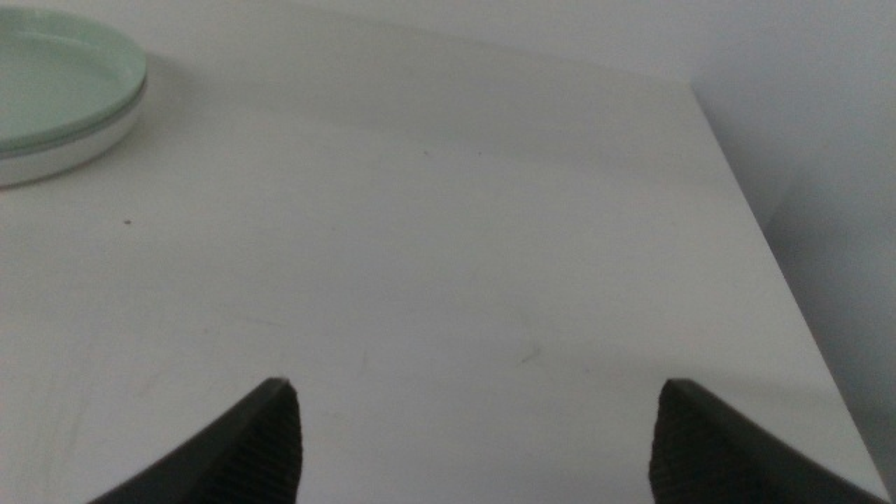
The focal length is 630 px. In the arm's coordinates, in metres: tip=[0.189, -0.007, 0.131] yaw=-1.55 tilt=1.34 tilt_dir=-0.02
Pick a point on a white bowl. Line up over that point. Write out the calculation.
White bowl: pixel (58, 151)
Where the gripper would land: below the image
Error right in the image ≈ -0.209 m
Error up in the image ≈ 0.235 m
Image right, in the arm's axes = (cos(yaw), sin(yaw)) = (cos(-1.55), sin(-1.55)) = (0.021, -1.000)
Image up, in the arm's axes = (-sin(yaw), cos(yaw)) = (1.000, 0.021)
Move = error right × image right + error up × image up = -0.209 × (0.021, -1.000) + 0.235 × (1.000, 0.021) = (0.231, 0.214) m
Target = tip + move = (0.189, -0.007) + (0.231, 0.214) = (0.420, 0.207) m
Length of the move = √(0.231² + 0.214²) = 0.315 m
Already lined up (within 0.02 m)? 0.315 ≥ 0.02, so no
